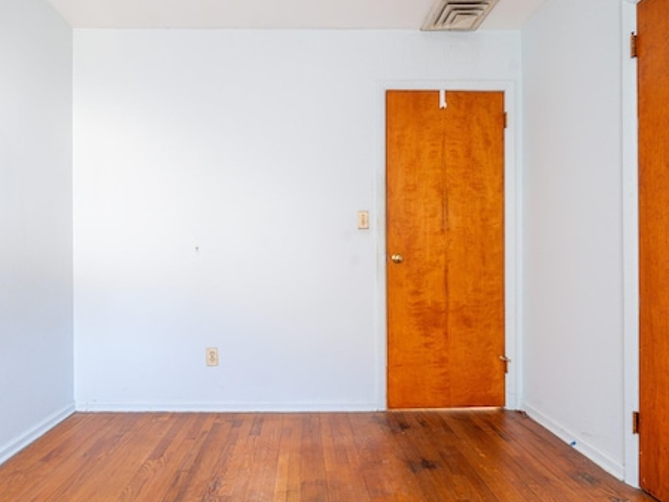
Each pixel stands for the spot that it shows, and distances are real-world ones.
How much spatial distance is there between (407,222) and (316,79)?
1.10 meters

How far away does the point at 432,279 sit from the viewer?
2.79m

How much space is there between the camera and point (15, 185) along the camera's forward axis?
2033 millimetres

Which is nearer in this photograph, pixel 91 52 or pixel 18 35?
pixel 18 35

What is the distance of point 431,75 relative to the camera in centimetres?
281

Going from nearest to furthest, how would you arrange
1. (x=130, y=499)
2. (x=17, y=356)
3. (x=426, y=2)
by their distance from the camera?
(x=130, y=499), (x=17, y=356), (x=426, y=2)

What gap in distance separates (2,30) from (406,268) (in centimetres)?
258

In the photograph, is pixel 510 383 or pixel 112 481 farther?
pixel 510 383

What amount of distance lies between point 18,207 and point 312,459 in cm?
199

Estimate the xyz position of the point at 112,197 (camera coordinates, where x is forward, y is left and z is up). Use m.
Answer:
(2.59, 1.45, 0.35)

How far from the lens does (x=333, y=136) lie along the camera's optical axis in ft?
9.02

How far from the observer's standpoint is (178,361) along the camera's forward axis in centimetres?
262

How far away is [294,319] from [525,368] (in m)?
1.53

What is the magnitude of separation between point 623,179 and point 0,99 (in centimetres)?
297

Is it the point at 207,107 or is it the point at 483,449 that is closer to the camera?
the point at 483,449

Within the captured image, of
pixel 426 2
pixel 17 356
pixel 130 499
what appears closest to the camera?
pixel 130 499

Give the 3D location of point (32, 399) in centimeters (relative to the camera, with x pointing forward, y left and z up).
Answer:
(213, 167, -82)

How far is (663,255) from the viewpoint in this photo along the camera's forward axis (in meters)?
1.79

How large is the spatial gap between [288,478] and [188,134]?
2093 mm

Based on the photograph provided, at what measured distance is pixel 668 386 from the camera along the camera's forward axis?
176 cm

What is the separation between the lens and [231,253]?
2677 millimetres

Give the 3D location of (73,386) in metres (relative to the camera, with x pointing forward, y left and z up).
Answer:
(2.55, 1.71, -0.89)

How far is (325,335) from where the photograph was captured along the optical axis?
2727 millimetres
